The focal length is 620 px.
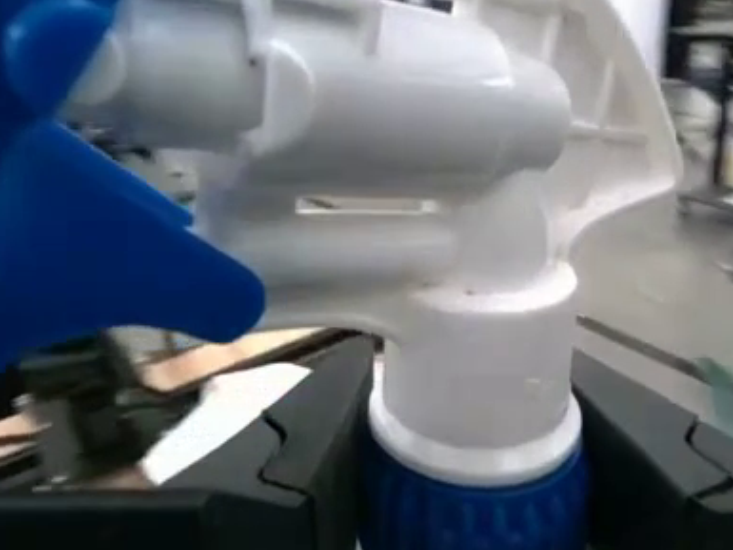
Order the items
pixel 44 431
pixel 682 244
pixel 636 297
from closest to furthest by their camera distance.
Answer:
1. pixel 44 431
2. pixel 636 297
3. pixel 682 244

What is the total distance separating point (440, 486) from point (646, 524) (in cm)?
2.4

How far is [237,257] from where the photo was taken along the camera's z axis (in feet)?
0.21

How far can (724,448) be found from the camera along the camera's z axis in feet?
0.22

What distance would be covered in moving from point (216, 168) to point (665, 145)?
6.3cm

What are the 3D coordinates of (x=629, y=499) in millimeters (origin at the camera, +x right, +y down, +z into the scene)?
(31, 26, 71)

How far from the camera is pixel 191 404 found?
0.76 metres

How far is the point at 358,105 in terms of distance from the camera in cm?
6.1

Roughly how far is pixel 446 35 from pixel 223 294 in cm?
3.6

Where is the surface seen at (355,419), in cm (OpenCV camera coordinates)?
(-0.1, 1.9, 8.1)

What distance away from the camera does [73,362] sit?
0.63 m

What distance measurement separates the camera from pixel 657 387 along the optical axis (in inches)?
81.92

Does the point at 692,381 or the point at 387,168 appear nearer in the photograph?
the point at 387,168

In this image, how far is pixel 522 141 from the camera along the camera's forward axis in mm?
68

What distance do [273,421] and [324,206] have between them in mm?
26

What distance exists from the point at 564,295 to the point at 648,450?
0.02 m

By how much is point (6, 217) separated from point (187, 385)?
2.544 feet

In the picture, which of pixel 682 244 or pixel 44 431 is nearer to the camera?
pixel 44 431

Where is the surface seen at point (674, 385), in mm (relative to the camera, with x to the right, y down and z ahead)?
(1058, 378, 2068)

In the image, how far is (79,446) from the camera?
0.69 meters

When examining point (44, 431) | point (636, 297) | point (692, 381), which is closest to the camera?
point (44, 431)

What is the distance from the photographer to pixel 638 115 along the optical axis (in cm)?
8.3

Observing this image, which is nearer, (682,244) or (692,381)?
(692,381)
